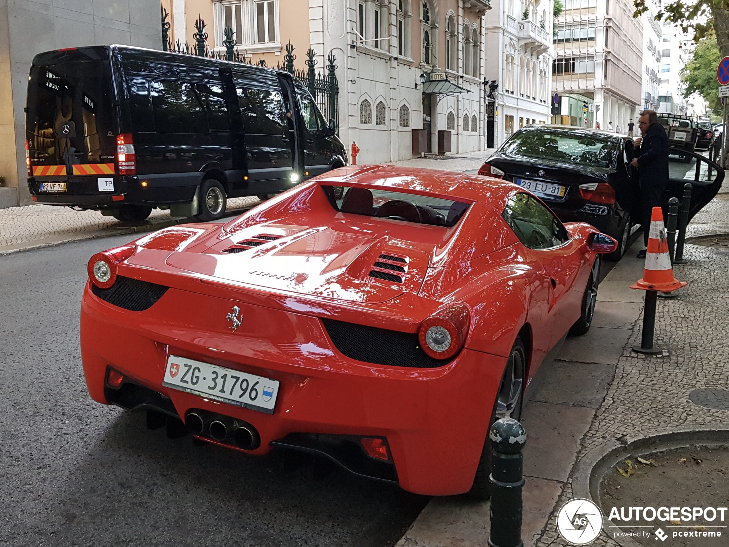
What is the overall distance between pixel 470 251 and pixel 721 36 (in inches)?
768

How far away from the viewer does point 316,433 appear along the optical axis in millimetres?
2623

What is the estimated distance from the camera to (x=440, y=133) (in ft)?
121

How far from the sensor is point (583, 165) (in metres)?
8.27

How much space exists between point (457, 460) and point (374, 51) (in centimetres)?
2955

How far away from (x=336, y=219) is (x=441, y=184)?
62 cm

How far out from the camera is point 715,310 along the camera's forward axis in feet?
20.3

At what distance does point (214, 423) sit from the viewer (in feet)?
8.98

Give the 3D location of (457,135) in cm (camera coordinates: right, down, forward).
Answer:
(523, -776, 4038)

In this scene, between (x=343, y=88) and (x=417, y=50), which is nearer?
(x=343, y=88)

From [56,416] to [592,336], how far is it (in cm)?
375

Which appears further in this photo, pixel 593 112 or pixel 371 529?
pixel 593 112

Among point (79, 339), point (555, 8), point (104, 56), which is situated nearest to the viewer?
point (79, 339)

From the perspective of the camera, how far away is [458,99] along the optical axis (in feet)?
132

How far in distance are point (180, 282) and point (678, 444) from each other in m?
2.51

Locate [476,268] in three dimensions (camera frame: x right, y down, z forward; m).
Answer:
(0.49, -0.02, 3.13)

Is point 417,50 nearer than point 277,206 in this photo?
No

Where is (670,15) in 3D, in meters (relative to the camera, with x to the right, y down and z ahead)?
(6.90, -5.80, 16.17)

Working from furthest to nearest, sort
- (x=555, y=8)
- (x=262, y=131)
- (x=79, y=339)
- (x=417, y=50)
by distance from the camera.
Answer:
1. (x=555, y=8)
2. (x=417, y=50)
3. (x=262, y=131)
4. (x=79, y=339)

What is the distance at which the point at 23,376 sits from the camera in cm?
431

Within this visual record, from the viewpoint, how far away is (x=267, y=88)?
12969mm

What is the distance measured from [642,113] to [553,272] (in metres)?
6.39

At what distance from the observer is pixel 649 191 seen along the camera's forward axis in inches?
341
